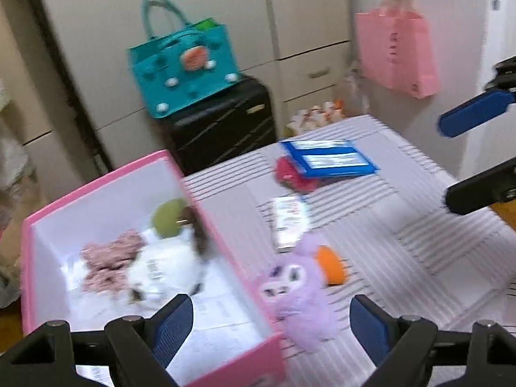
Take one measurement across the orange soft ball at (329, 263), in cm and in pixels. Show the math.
True size: about 4.6 cm
Edges: (322, 245), (339, 284)
Size in pixels = sqrt((339 - 322)^2 + (284 - 245)^2) = 43 px
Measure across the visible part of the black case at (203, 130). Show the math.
True size: about 35.3 cm
Edges: (166, 145), (271, 104)
Size in pixels = sqrt((271 - 166)^2 + (145 - 104)^2) = 113 px
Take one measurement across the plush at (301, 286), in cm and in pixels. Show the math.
True size: about 9.8 cm
Edges: (282, 254), (332, 337)
Size in pixels = sqrt((332 - 282)^2 + (337 - 254)^2) = 97 px
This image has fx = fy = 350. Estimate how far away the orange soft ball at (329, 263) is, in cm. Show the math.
Depth = focal length * true size / size in pixels = 350 * 4.6 / 43 = 37.4 cm
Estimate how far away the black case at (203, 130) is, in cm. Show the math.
Depth = focal length * true size / size in pixels = 350 * 35.3 / 113 = 109.3 cm
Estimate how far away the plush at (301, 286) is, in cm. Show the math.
Depth = focal length * true size / size in pixels = 350 * 9.8 / 97 = 35.4 cm
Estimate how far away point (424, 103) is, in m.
1.055
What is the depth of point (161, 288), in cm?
33.0
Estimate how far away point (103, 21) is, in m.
0.832
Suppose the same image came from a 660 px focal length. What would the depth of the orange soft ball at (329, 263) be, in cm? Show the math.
Depth = focal length * true size / size in pixels = 660 * 4.6 / 43 = 70.6 cm
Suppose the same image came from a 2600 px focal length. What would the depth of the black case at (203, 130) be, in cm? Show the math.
Depth = focal length * true size / size in pixels = 2600 * 35.3 / 113 = 812.2 cm
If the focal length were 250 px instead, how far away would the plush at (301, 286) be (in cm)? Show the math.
Depth = focal length * true size / size in pixels = 250 * 9.8 / 97 = 25.3 cm
